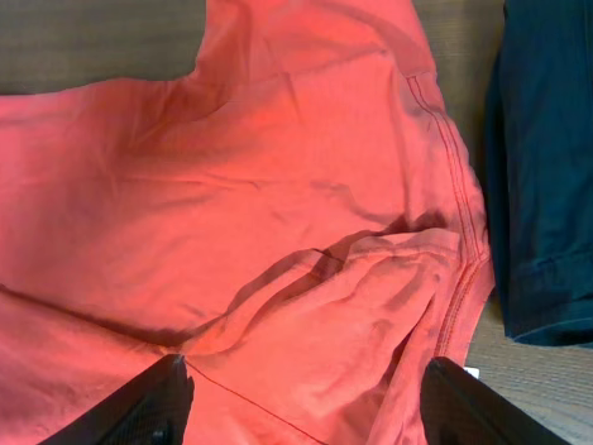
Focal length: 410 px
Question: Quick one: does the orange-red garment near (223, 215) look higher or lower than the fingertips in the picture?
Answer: The orange-red garment near (223, 215) is higher in the picture.

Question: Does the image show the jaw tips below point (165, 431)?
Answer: No.

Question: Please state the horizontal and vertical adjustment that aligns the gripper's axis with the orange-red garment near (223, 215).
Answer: You'd move 7.1 centimeters to the left and 6.5 centimeters down.

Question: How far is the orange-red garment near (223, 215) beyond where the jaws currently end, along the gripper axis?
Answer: About 25.0 centimeters, forward only.

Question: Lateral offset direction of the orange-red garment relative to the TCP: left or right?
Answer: Left, no doubt.

